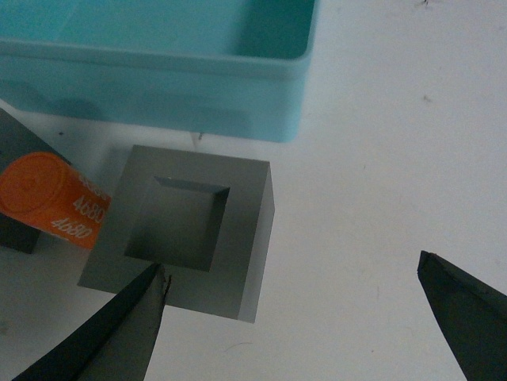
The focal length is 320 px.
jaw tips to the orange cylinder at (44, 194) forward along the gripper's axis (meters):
0.083
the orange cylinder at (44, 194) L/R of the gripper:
left
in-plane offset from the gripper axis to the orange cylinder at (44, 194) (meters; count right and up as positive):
[-0.131, -0.022]
